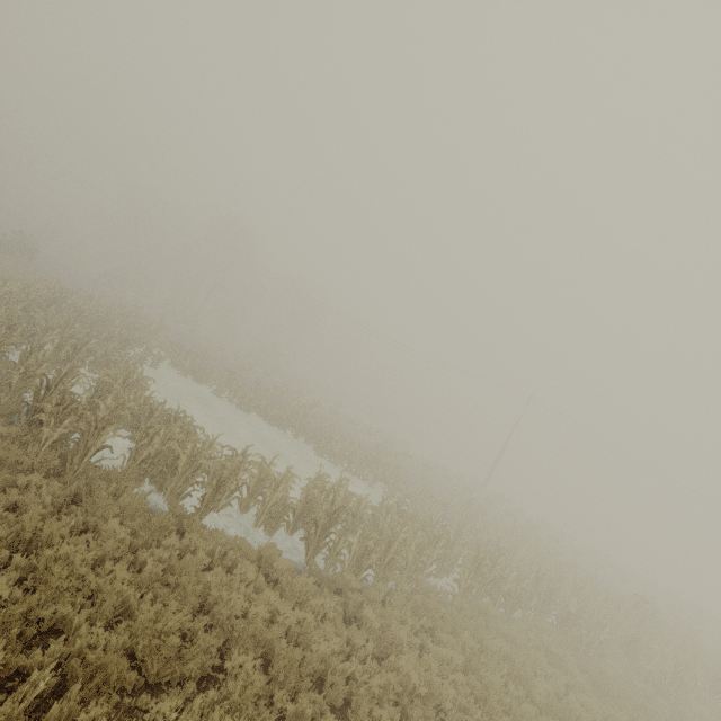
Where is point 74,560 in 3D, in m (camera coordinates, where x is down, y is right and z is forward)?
(3.00, -4.29, 5.41)

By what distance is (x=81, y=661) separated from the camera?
15.5ft

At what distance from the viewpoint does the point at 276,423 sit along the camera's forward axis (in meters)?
22.1

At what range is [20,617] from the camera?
4.48m

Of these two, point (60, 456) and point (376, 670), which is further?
point (60, 456)

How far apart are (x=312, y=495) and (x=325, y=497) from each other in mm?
743

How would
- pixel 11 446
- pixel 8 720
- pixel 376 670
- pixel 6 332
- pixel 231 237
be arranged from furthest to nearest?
pixel 231 237, pixel 6 332, pixel 11 446, pixel 376 670, pixel 8 720

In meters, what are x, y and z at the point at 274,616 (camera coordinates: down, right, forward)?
(5.07, -1.71, 7.14)

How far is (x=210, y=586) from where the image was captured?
6.95m

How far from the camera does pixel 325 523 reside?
387 inches

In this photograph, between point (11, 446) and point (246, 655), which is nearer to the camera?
point (246, 655)

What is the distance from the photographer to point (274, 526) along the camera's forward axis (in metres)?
10.2

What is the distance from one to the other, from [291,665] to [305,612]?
6.21 ft

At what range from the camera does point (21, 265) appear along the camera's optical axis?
26969mm

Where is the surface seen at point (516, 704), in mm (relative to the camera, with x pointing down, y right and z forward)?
(7943, 3601, 8320)

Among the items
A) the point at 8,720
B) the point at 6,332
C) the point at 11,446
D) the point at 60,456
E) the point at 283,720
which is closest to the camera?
the point at 8,720

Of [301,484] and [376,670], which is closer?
[376,670]

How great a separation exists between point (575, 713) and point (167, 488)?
38.0 feet

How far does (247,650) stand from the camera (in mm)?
5766

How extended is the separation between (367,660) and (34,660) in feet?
17.6

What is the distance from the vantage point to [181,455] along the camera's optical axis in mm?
9258

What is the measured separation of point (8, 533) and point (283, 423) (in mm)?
16770
